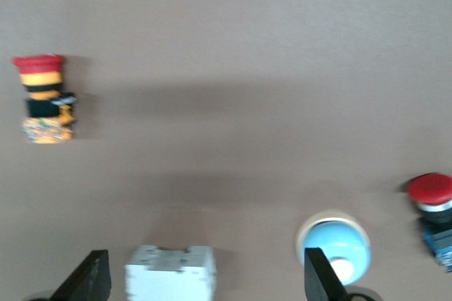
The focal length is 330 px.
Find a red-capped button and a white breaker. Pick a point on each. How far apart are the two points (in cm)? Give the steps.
Red-capped button: pixel (433, 188), depth ≈ 27.4 cm
White breaker: pixel (171, 282), depth ≈ 30.5 cm
Gap in the image plane ≈ 24.1 cm
Depth gap = 30.5 − 27.4 = 3.1 cm
Distance = √(gap in the image plane² + depth gap²) = √(24.1² + 3.1²) = 24.3 cm
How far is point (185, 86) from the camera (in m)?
0.298
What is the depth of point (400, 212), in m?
0.305
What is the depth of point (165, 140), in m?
0.312
